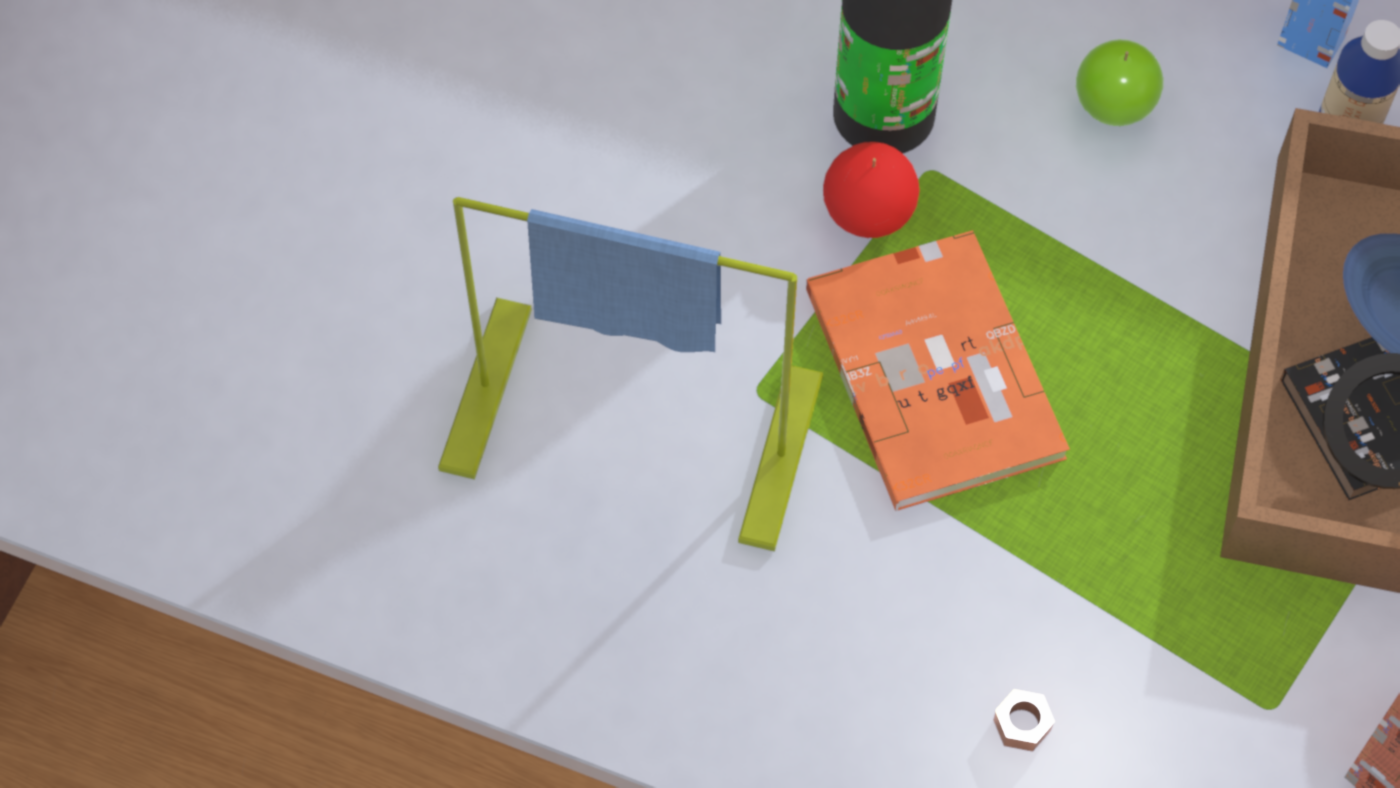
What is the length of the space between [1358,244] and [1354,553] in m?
0.271

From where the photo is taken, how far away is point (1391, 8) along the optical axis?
229.2 centimetres

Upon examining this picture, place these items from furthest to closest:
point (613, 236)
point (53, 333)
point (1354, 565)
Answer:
point (53, 333) → point (1354, 565) → point (613, 236)

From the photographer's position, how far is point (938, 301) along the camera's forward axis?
213.2 centimetres

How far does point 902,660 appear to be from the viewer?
2007 millimetres

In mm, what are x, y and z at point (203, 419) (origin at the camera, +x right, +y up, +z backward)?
(-399, -20, -2103)

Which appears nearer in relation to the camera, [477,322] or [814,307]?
[477,322]

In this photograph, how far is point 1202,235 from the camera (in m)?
2.184

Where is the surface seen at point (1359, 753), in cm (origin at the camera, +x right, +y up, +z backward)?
(49.7, -27.1, -197.2)

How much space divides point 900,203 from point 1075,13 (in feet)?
0.951

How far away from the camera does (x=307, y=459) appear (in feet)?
6.844

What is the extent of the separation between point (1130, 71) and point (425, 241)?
0.604m

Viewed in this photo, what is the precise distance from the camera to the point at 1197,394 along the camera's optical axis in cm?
211.4

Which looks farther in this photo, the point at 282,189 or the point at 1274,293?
the point at 282,189

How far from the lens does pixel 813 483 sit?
207.7 cm

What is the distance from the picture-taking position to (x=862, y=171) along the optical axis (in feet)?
6.977

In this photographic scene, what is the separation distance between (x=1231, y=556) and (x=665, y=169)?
0.572 m
